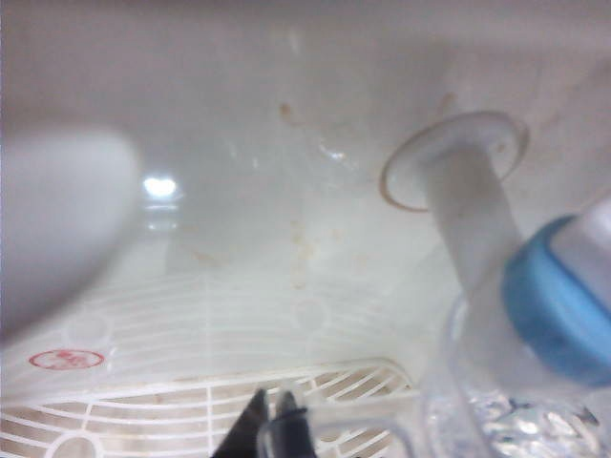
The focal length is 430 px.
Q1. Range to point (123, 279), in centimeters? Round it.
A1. 12

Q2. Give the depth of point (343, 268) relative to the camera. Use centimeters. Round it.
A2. 14

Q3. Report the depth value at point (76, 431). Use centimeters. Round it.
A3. 20

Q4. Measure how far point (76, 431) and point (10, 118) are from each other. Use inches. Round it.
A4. 7

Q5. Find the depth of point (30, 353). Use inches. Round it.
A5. 6

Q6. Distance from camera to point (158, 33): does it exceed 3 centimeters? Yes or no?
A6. Yes

